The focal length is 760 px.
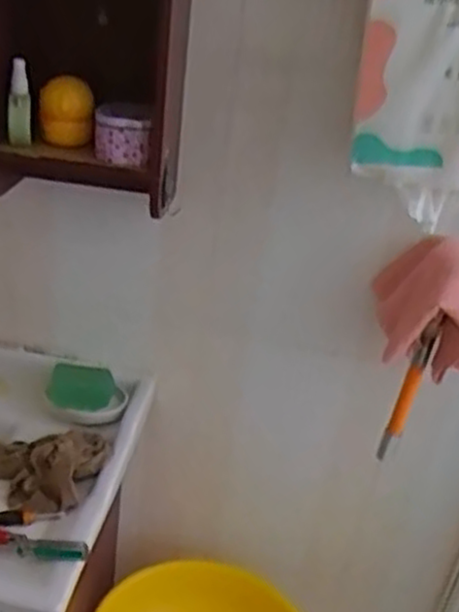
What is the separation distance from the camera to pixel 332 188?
101.3 cm

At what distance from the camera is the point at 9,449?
0.975m

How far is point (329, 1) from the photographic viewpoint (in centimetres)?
93.0

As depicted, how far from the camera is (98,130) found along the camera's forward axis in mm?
899

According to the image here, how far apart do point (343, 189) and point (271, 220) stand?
0.322 feet

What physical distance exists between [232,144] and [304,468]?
53.9cm

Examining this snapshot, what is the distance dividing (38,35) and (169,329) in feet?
1.388

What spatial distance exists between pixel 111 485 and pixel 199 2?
0.582m

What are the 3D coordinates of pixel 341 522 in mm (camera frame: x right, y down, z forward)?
(188, 366, 1254)

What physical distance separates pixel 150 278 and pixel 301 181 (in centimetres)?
24.2

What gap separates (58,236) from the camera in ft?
3.537

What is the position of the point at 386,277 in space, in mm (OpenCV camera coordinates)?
(209, -32, 1057)

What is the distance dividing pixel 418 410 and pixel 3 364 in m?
0.644

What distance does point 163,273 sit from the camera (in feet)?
3.511

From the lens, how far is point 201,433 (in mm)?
1218

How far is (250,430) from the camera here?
3.999ft

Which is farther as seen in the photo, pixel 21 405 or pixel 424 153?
pixel 21 405

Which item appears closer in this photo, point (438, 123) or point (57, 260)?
point (438, 123)

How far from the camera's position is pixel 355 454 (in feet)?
4.010

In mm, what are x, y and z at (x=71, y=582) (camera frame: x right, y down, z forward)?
(-176, 309, 800)

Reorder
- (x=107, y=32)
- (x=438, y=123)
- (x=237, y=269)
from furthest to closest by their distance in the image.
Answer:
(x=237, y=269) → (x=107, y=32) → (x=438, y=123)

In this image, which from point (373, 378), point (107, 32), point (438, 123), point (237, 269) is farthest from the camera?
point (373, 378)
